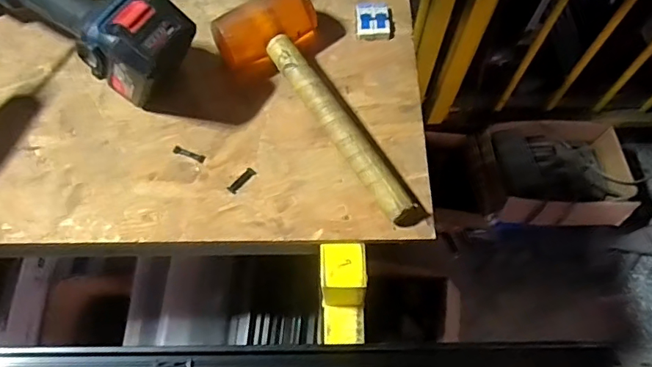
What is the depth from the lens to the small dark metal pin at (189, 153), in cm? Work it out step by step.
Edges: (173, 149), (204, 160)
True size across the view ~ 3.5 cm
Size in pixels = sqrt((204 - 173)**2 + (160 - 149)**2) = 33 px
Focal length ~ 510 px
Distance = focal length * true size / size in pixels = 510 * 3.5 / 33 = 54.1 cm
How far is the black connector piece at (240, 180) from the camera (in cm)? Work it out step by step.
Edges: (230, 192), (253, 169)
True size across the view ~ 3.3 cm
Size in pixels = sqrt((253 - 230)**2 + (192 - 169)**2) = 33 px
Distance = focal length * true size / size in pixels = 510 * 3.3 / 33 = 51.0 cm
